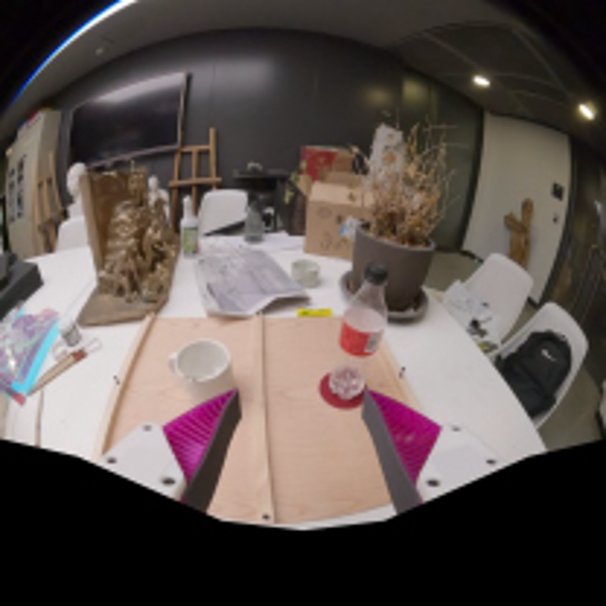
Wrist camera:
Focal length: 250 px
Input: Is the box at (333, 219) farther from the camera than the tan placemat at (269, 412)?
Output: Yes.
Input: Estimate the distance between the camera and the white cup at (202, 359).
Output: Around 40.6cm.
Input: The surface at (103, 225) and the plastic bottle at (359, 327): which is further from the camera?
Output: The surface at (103, 225).
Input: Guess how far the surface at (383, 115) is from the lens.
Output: Around 206.0cm.
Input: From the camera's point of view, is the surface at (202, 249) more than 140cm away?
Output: No.
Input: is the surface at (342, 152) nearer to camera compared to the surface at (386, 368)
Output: No.
